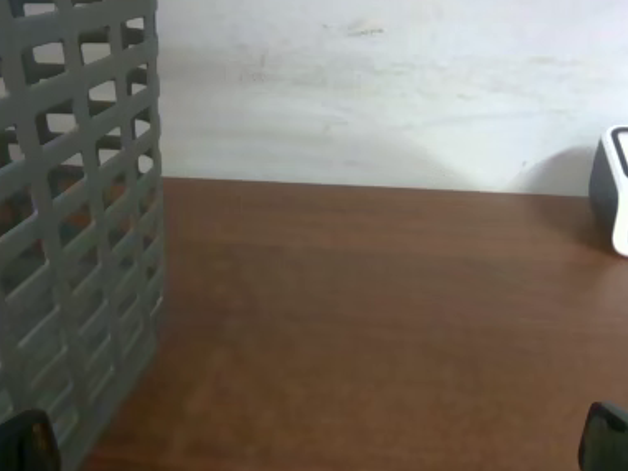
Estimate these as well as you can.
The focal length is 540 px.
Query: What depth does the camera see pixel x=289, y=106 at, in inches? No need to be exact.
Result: ~24 in.
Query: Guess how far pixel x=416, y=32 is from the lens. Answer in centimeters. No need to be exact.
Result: ~55 cm.
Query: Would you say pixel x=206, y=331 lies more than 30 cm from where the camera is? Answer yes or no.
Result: Yes.
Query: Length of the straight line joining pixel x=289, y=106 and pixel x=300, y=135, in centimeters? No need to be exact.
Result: ~4 cm.
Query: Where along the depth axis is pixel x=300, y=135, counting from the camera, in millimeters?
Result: ~621 mm.
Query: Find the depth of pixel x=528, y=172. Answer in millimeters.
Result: ~601 mm.
